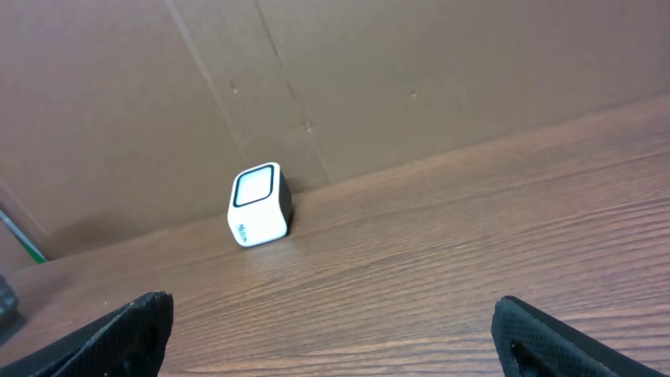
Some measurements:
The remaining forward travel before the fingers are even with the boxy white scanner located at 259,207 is 39 cm.
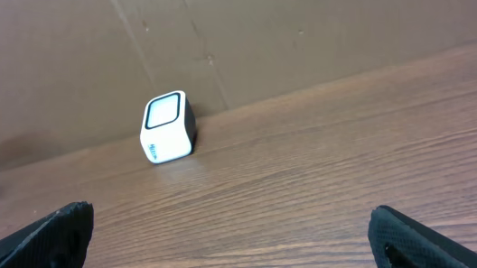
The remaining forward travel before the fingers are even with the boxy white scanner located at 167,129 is 39 cm.
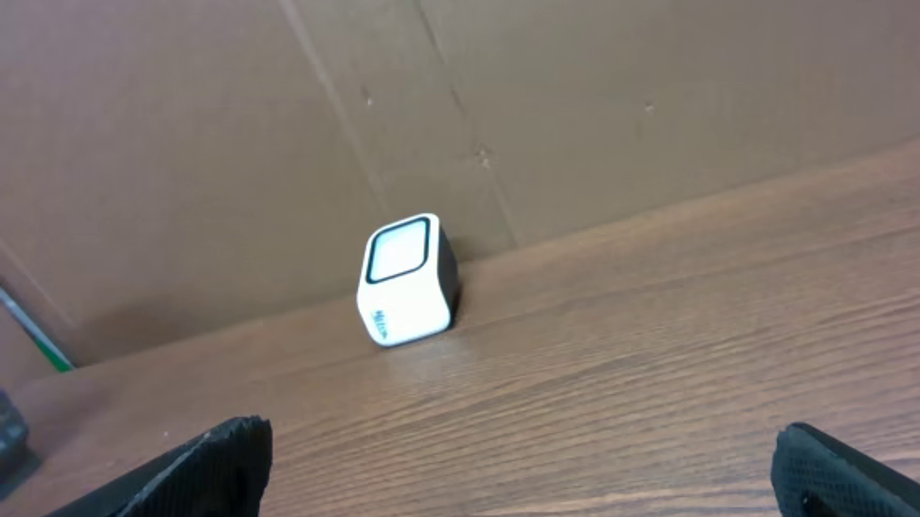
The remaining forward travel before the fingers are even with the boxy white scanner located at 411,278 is 40 cm.
